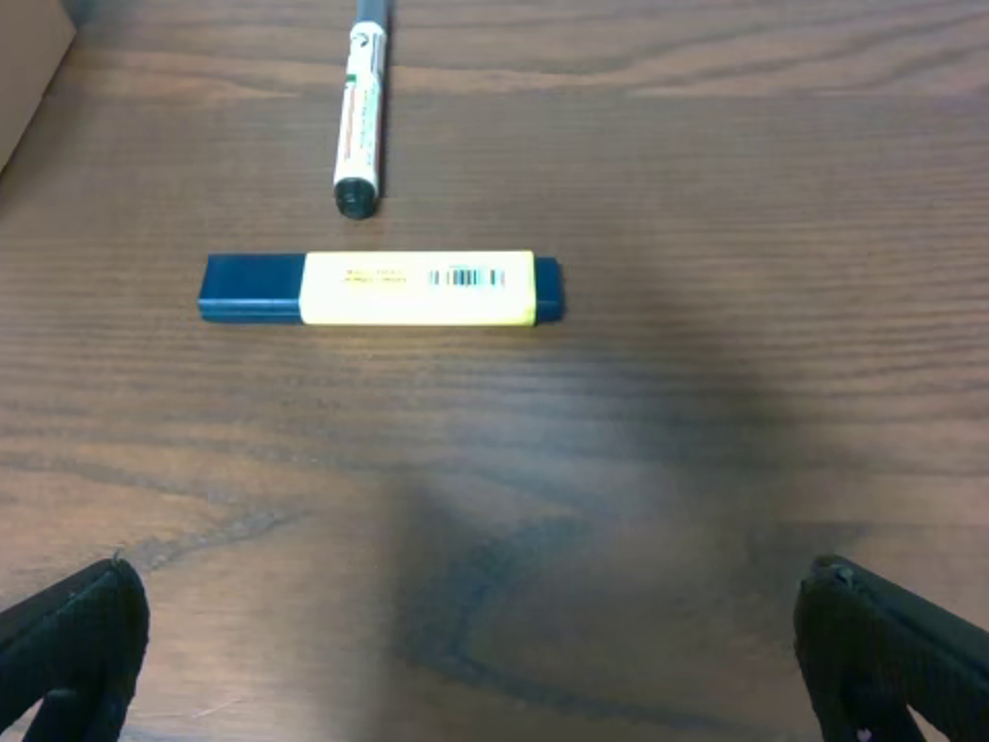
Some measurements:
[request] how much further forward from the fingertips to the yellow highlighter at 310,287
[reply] roughly 0.134 metres
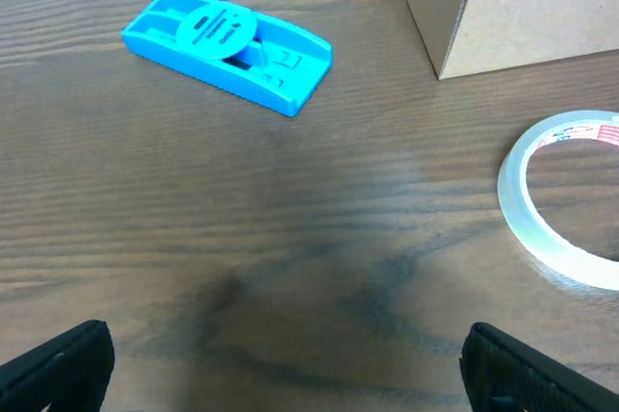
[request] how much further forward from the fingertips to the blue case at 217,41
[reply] roughly 0.188 metres
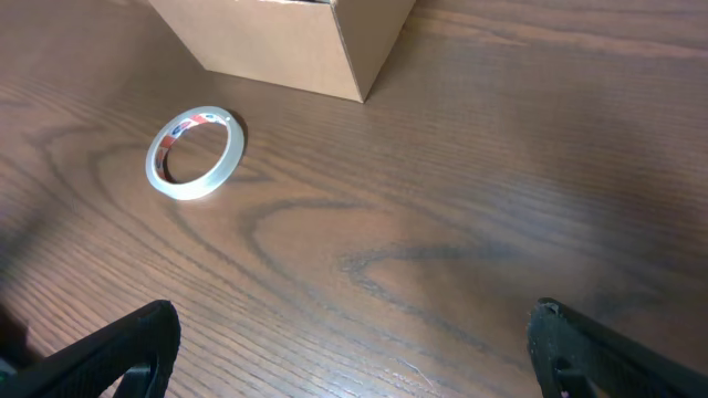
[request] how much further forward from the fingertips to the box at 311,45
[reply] roughly 0.227 metres
